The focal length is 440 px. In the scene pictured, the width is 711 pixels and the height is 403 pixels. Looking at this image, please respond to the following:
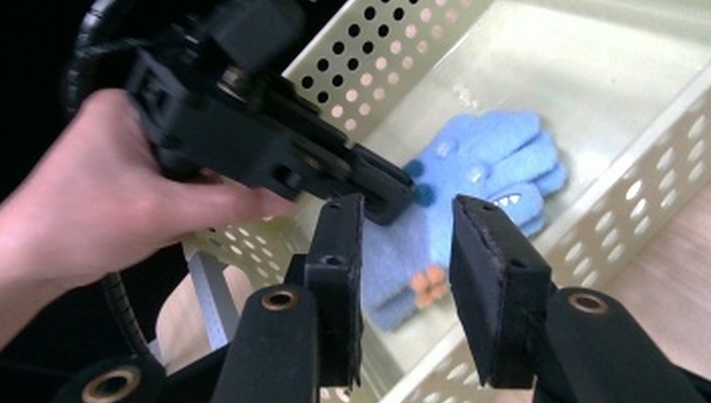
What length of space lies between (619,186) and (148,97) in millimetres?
178

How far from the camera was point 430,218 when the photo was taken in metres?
0.230

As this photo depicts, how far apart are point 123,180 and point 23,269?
5.4 centimetres

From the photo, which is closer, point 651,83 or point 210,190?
point 210,190

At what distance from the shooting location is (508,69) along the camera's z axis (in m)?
0.282

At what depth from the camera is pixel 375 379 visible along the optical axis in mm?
233

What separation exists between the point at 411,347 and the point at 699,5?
0.229 m

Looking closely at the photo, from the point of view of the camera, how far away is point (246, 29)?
0.553 ft

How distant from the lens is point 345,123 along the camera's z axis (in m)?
0.314

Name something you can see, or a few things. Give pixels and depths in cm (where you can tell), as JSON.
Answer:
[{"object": "glove", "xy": [482, 170], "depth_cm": 23.0}, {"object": "basket wall", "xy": [665, 148]}]

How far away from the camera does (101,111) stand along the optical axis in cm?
19.6

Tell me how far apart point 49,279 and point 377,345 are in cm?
16.1

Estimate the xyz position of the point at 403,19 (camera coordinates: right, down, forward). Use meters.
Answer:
(0.033, -0.123, 0.293)

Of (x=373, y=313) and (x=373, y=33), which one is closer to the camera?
(x=373, y=313)

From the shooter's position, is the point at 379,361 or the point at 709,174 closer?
the point at 709,174

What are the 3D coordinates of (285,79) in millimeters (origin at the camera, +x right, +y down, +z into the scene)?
(-38, -66, 238)

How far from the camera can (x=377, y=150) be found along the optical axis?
319 millimetres

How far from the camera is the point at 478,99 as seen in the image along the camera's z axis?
11.22 inches
